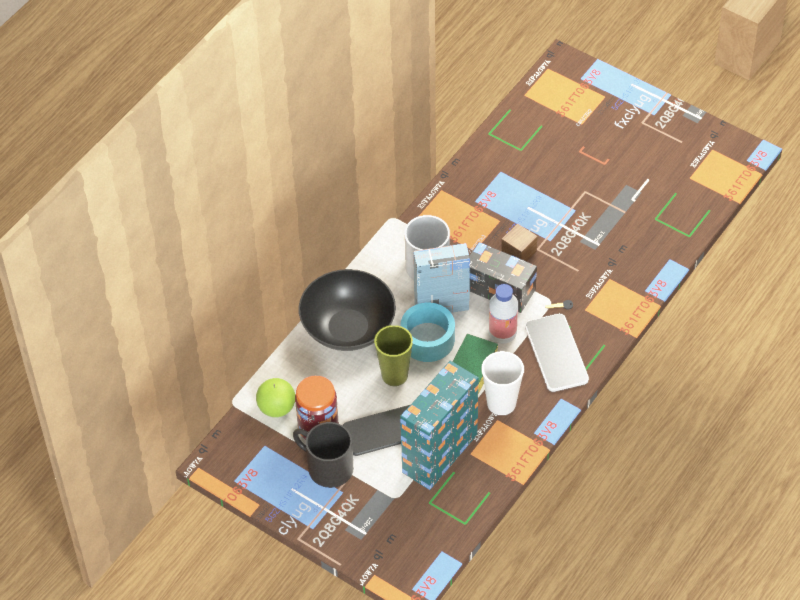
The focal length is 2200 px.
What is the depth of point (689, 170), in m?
4.231
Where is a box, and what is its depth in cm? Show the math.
Location: (443, 277)
Endpoints: (414, 279), (469, 278)
Apparent size = sqrt((469 - 414)**2 + (279 - 278)**2) = 55 px
Actual size ~ 10.1 cm
Distance from the camera = focal length * actual size / apparent size = 2200 * 10.1 / 55 = 404.0 cm
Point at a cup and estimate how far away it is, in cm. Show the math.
Location: (502, 381)
Endpoints: (503, 352), (503, 414)
Apparent size = 414 - 352 = 62 px
Actual size ~ 11.3 cm
Distance from the camera = focal length * actual size / apparent size = 2200 * 11.3 / 62 = 401.0 cm
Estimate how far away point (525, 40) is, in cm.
541.7
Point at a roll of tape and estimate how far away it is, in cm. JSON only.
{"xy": [434, 317], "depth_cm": 401.0}
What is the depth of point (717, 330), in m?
4.890
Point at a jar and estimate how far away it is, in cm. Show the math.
Location: (315, 402)
Endpoints: (313, 376), (318, 423)
Apparent size = sqrt((318 - 313)**2 + (423 - 376)**2) = 47 px
Actual size ~ 8.3 cm
Distance from the camera = focal length * actual size / apparent size = 2200 * 8.3 / 47 = 388.5 cm
